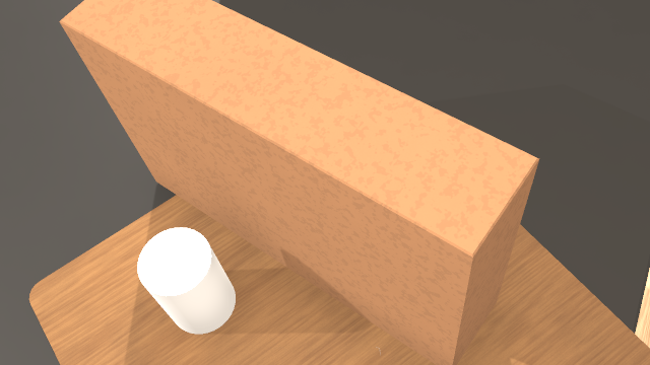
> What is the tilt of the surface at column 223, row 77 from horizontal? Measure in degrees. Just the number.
0
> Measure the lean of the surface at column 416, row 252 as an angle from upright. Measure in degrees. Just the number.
0
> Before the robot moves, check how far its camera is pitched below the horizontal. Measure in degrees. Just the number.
58
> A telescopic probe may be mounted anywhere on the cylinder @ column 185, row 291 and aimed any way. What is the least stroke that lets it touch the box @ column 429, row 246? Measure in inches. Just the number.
1.1
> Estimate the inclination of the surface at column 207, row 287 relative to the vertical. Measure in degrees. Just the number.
0
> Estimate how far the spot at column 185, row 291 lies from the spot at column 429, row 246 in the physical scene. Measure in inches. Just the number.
6.2
